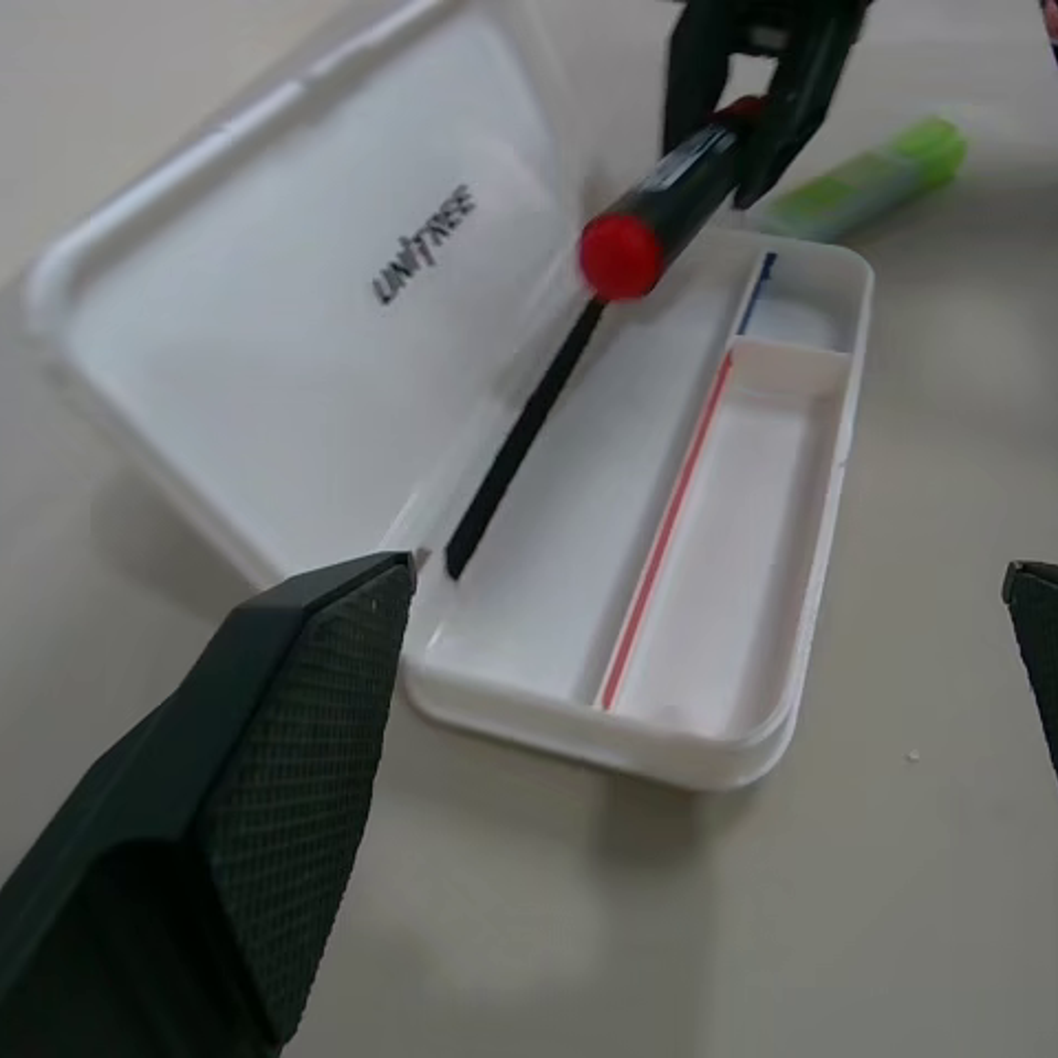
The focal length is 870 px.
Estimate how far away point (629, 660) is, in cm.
20.2
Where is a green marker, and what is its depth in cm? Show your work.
Position in the image: (922, 159)
Opposite edges: (849, 160), (878, 217)
Span in the image = sqrt((878 - 849)**2 + (217 - 160)**2) = 64 px
True span ~ 2.5 cm
Depth = focal length * true span / span in the image = 870 * 2.5 / 64 = 34.0 cm
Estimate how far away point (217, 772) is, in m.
0.061
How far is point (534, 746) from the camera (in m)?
0.185
